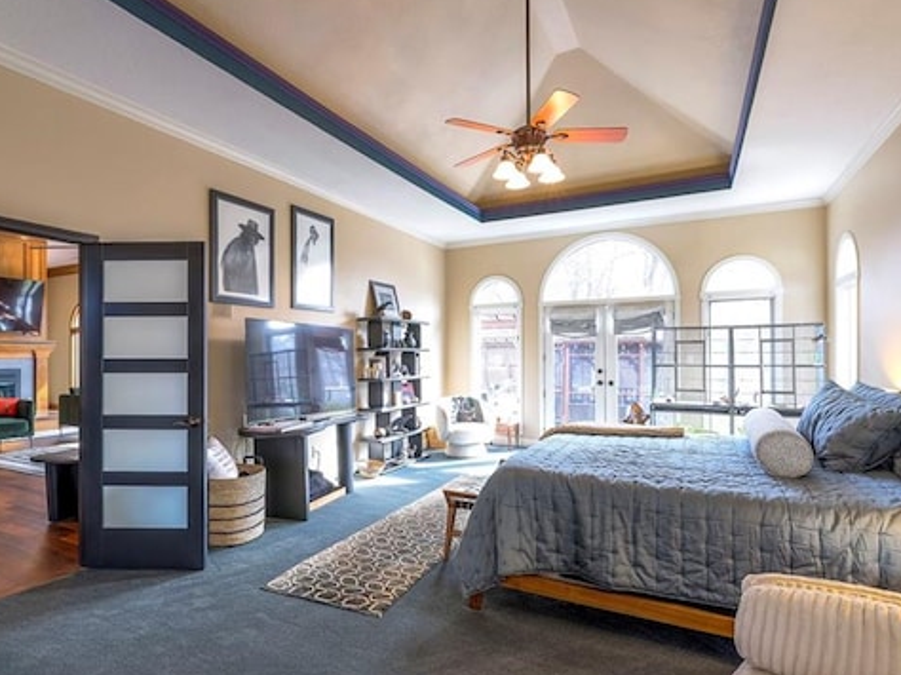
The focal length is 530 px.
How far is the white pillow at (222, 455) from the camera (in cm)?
382.2
